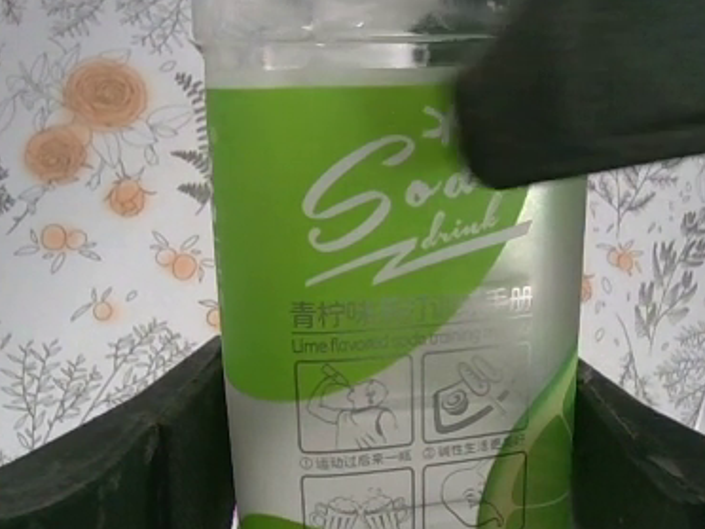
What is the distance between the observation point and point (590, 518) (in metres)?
0.107

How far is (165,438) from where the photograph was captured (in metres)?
0.098

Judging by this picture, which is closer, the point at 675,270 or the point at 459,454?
the point at 459,454

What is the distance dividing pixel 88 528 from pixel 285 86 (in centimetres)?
5.3

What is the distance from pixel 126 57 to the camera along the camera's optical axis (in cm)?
39.2

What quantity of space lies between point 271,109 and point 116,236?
0.293 metres

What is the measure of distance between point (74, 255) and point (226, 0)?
290 mm

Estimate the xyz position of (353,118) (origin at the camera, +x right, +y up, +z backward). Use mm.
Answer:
(0, 17, -88)

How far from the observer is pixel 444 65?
0.090m

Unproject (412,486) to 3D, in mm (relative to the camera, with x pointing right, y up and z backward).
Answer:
(8, -30, -101)

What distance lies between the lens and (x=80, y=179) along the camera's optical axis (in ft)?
1.204

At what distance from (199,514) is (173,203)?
0.283m

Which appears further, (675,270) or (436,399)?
(675,270)

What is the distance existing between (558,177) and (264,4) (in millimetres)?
40

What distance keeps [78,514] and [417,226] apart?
49 millimetres

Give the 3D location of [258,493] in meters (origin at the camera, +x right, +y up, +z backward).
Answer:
(-0.013, -0.032, -0.104)

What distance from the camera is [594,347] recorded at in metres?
0.416

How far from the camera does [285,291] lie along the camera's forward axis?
9.4cm

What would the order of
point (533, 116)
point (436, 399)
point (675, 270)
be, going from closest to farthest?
point (533, 116), point (436, 399), point (675, 270)

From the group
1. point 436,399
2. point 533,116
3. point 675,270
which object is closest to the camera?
point 533,116

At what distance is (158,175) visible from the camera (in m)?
0.378

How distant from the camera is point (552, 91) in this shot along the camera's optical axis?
76 mm
